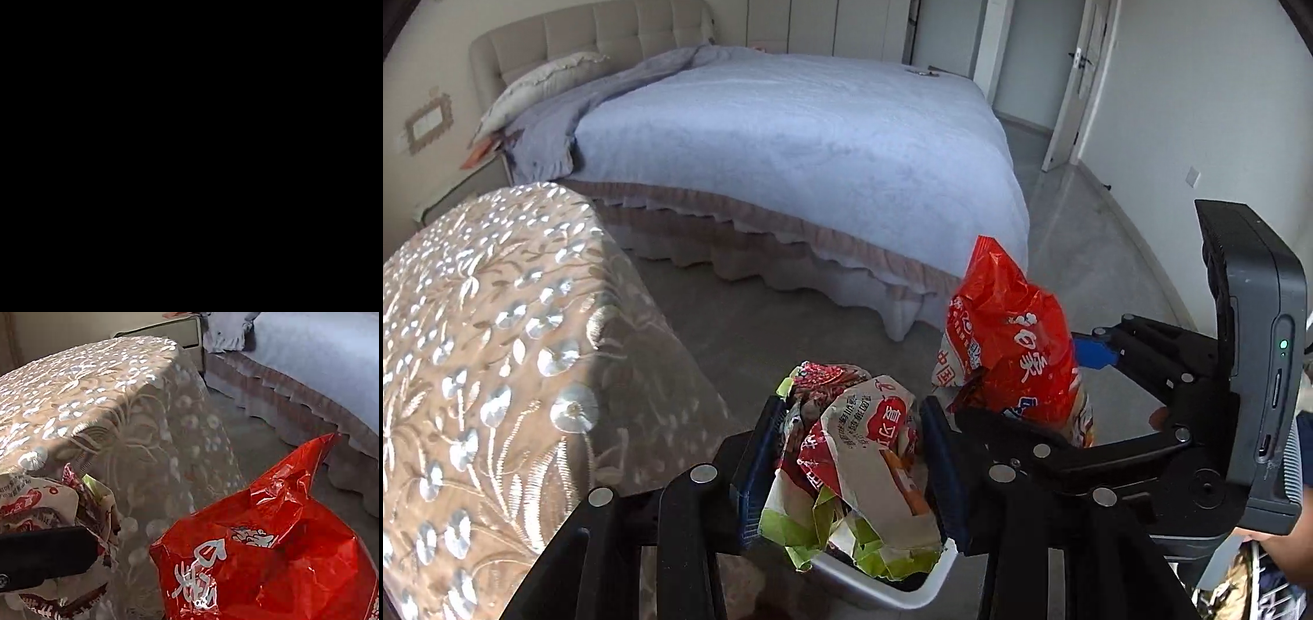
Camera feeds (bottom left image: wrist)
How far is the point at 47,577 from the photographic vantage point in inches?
3.80

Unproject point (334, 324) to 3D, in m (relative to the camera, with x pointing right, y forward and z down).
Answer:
(0.393, 0.809, -0.446)

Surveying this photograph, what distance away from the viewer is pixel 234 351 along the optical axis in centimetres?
130.3

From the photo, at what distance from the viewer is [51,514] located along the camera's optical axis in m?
0.111

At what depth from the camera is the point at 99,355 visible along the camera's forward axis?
533 mm

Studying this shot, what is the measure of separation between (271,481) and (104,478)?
196 millimetres

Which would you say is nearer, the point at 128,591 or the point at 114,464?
the point at 114,464

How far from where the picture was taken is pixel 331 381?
78.8cm

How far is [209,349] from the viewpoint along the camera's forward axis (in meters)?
1.562

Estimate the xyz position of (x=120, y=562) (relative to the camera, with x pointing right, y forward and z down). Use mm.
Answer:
(-76, 319, 97)

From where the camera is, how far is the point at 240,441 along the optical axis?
1.255m

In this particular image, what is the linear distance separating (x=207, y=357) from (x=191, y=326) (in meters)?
0.208

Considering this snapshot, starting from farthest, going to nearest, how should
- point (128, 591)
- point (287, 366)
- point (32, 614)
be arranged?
point (287, 366)
point (128, 591)
point (32, 614)

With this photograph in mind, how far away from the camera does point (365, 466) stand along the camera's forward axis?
73.8cm

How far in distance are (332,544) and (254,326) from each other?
1.222 meters

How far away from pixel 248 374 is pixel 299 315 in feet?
1.140

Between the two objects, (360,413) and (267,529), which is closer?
(267,529)

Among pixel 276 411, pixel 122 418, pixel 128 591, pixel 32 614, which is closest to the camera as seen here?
pixel 32 614

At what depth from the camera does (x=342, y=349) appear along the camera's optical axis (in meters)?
0.718

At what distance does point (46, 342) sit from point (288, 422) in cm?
153.9

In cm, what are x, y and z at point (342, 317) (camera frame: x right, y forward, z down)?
(46.1, 88.6, -52.1)

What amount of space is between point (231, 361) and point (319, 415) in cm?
63.0

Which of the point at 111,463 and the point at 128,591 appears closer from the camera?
the point at 111,463
